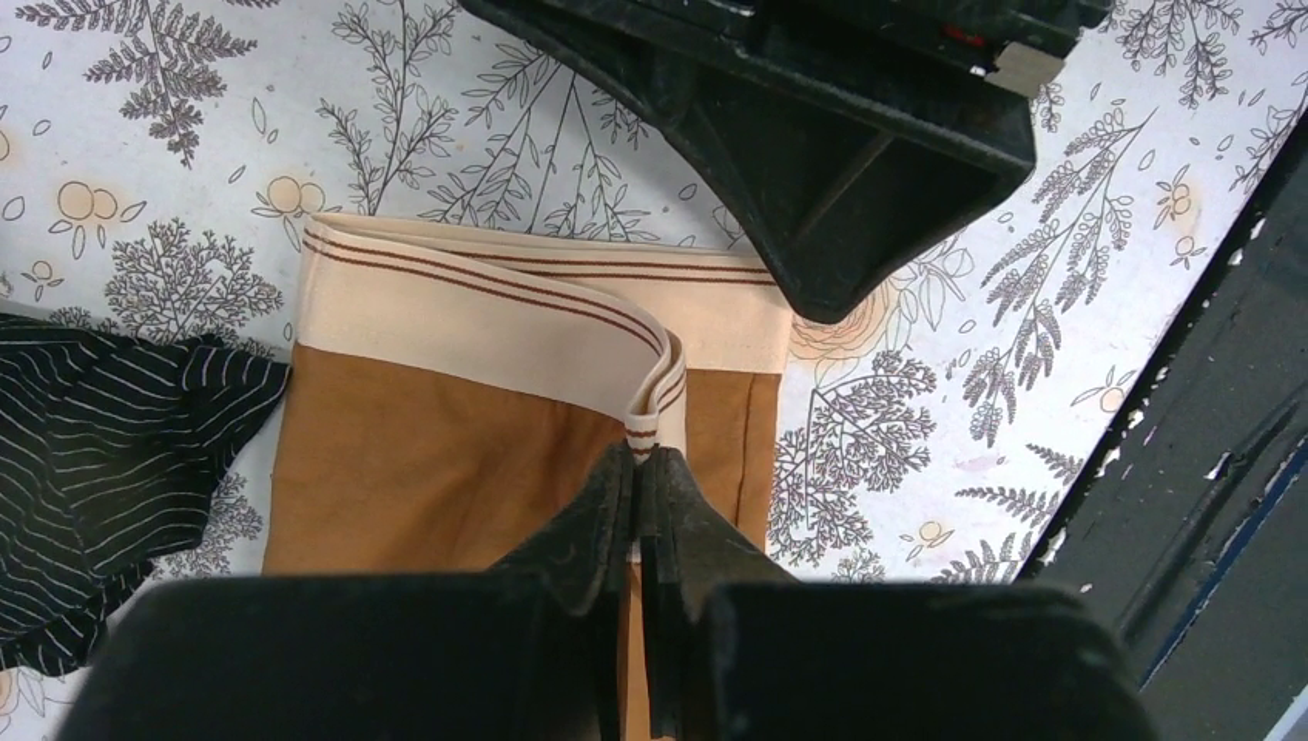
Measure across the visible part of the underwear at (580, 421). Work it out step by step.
Real span: about 14.8 cm
Endpoints: (289, 392), (772, 441)
Apparent span = sqrt((772 - 289)^2 + (441 - 392)^2) = 485 px
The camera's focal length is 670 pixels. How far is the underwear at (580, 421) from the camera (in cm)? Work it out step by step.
Distance = focal length * real span / apparent span = 670 * 14.8 / 485 = 20.4 cm
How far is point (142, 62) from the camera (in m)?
0.182
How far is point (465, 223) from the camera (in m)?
0.196
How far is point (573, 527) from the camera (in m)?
0.092
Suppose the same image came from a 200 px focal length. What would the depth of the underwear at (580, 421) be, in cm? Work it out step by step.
Distance = focal length * real span / apparent span = 200 * 14.8 / 485 = 6.1 cm
